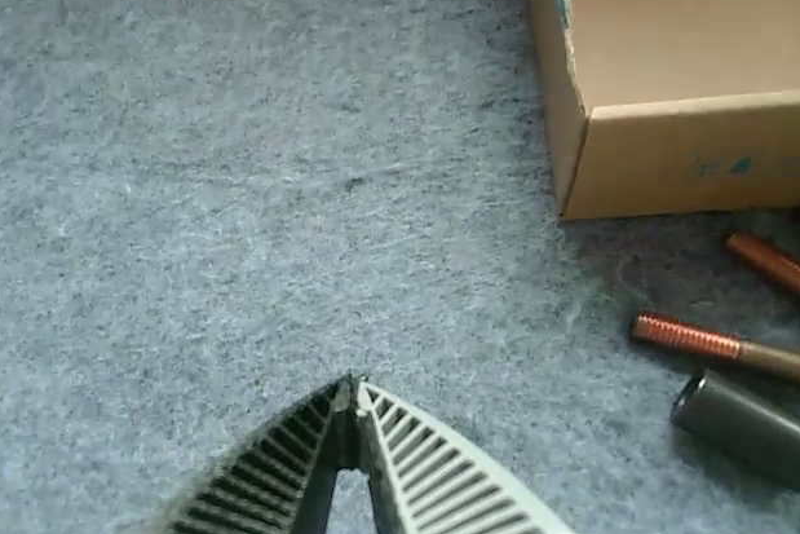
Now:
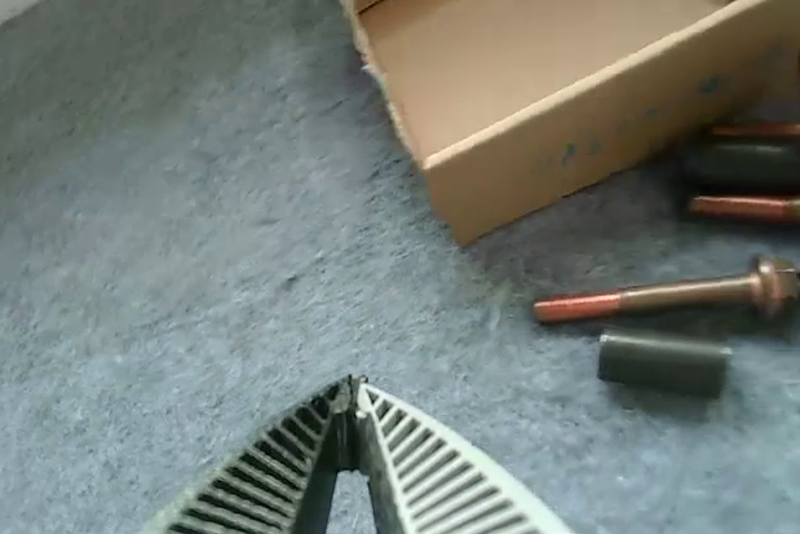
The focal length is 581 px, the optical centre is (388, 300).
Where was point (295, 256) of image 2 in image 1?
[368, 157]
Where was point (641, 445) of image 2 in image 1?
[690, 509]
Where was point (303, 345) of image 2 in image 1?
[347, 256]
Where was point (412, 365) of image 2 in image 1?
[464, 326]
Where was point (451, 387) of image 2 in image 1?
[500, 365]
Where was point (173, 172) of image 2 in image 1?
[257, 9]
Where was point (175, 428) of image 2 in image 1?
[168, 289]
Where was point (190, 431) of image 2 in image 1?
[185, 299]
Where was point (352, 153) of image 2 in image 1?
[470, 71]
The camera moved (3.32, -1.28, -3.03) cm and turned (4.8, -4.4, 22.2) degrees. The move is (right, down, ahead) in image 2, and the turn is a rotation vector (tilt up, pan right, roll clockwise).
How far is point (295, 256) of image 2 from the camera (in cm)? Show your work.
Same point in image 1: (368, 157)
Lens distortion: small
Corrected for the turn = (368, 157) rotated by (-4.8, 4.4, -22.2) degrees = (369, 216)
Disparity in x = 369 - 295 = 74 px
Pixels from centre = 369 - 388 = -19 px
Depth = (focal length · move right - pixels from centre · move ahead) / disparity = (581 · 3.32 - (-19) · (-3.03)) / 74 = (1928.92 - 57.57) / 74 = 1871.35 / 74 = 25.3 cm
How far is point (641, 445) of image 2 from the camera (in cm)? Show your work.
Same point in image 1: (690, 509)
Lens distortion: small
Corrected for the turn = (690, 509) rotated by (-4.8, 4.4, -22.2) degrees = (829, 426)
Disparity in x = 829 - 641 = 188 px
Pixels from centre = 829 - 388 = 441 px
Depth = (focal length · move right - pixels from centre · move ahead) / disparity = (581 · 3.32 - 441 · (-3.03)) / 188 = (1928.92 - (-1336.23)) / 188 = 3265.15 / 188 = 17.4 cm
